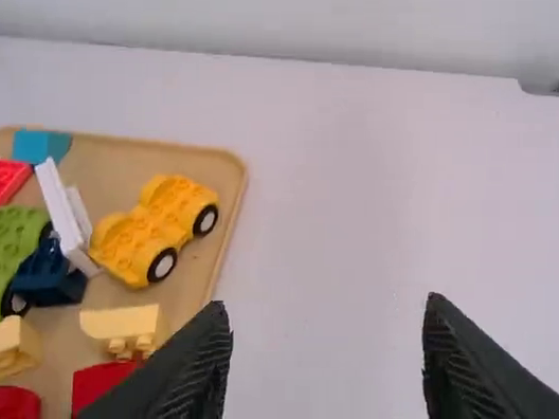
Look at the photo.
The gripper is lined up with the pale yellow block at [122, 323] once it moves 0.125 m left and 0.125 m down.
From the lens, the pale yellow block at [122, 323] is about 0.254 m away.
